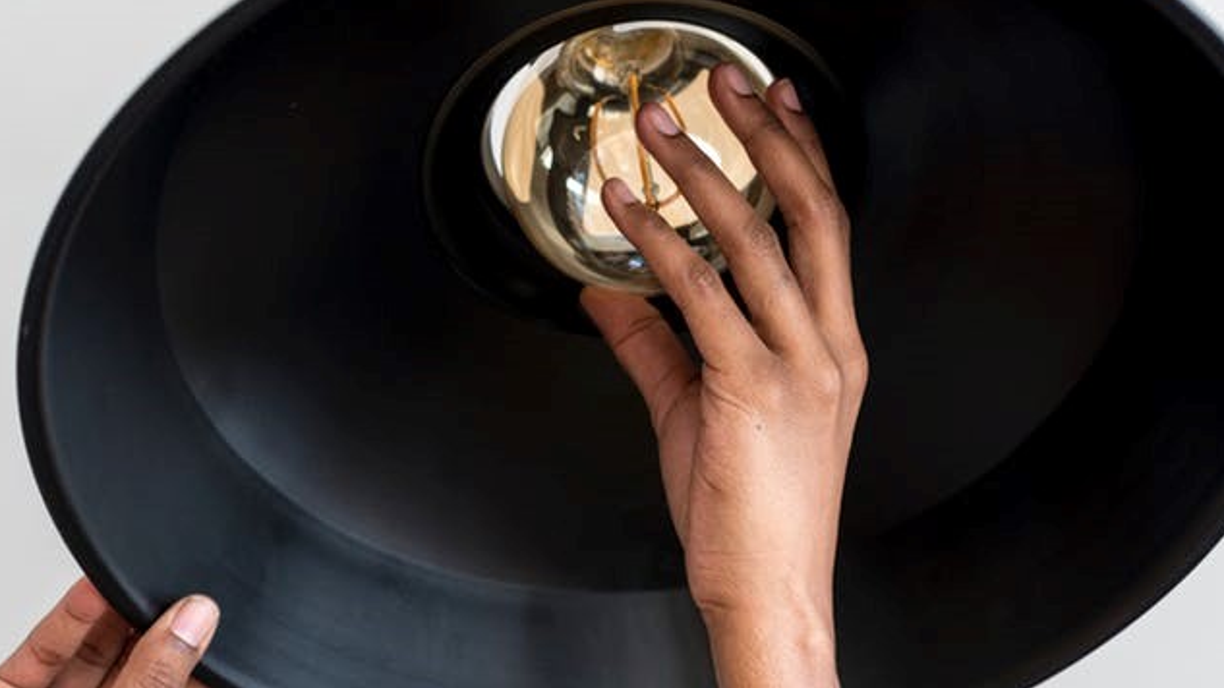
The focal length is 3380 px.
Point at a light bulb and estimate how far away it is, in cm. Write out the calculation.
Location: (600, 142)
Opposite edges: (526, 234), (716, 33)
Span in pixels = √((716 - 526)² + (234 - 33)²) = 277 px
Real span ≈ 9.3 cm
Distance = focal length · real span / span in pixels = 3380 · 9.3 / 277 = 113.5 cm
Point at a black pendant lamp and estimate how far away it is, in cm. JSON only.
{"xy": [465, 377], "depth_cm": 109.1}
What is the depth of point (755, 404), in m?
1.09
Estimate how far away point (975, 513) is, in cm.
109.4
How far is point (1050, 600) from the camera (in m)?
1.06
